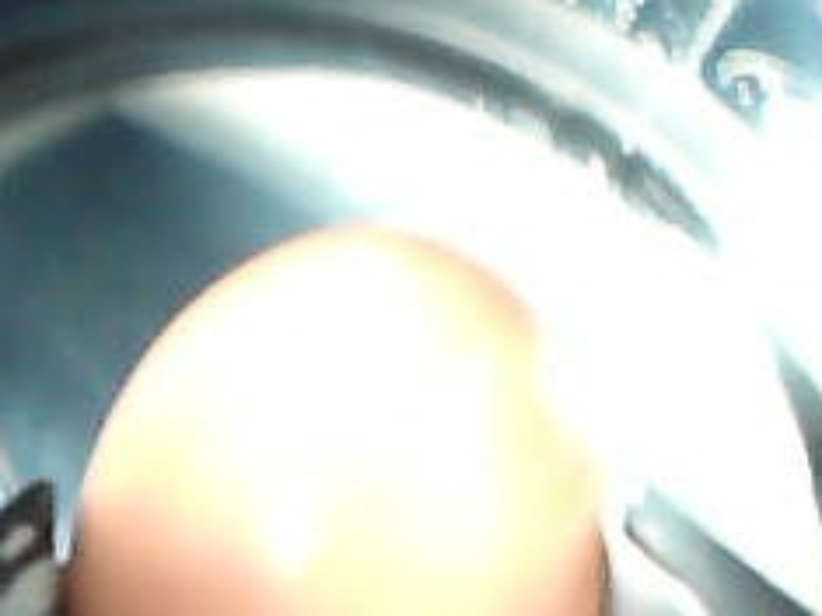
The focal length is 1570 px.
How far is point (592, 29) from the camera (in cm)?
19.4
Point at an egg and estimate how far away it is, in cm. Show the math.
Location: (334, 572)
Endpoints: (64, 588), (603, 588)
Size in pixels = 603 - 64 = 539 px
Physical size ≈ 4.3 cm
Distance = focal length · physical size / size in pixels = 1570 · 4.3 / 539 = 12.5 cm
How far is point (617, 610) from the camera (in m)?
0.128
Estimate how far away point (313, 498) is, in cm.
12.1
